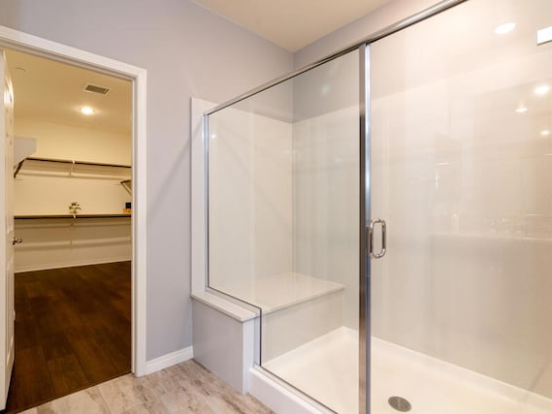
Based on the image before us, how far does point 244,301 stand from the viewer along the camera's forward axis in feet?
7.03

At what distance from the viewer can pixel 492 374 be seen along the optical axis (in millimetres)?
1855

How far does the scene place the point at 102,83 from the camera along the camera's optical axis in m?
3.53

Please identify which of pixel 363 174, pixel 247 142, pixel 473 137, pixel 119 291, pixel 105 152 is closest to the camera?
pixel 363 174

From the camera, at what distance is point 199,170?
2336 millimetres

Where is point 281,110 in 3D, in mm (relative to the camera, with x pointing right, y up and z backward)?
(52, 904, -2755)

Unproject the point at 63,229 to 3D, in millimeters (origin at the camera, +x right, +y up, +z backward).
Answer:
(-3868, -405, -5328)

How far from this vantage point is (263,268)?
2.60 m

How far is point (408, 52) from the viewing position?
86.3 inches

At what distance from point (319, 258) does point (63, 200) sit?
16.8ft

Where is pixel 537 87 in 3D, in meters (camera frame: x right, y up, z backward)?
(1.46, 0.66, -1.66)

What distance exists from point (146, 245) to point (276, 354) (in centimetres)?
117

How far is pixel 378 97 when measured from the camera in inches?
88.8

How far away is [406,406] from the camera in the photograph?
5.61ft

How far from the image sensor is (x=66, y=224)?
210 inches

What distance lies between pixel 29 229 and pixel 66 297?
2.15 meters

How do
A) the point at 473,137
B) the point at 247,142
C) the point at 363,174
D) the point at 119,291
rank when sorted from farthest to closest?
the point at 119,291 > the point at 247,142 > the point at 473,137 > the point at 363,174

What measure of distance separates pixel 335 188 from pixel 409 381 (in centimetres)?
145

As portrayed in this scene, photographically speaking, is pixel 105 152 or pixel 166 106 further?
pixel 105 152

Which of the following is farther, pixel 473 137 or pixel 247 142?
pixel 247 142

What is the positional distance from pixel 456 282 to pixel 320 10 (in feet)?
7.70

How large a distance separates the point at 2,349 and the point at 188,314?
42.0 inches
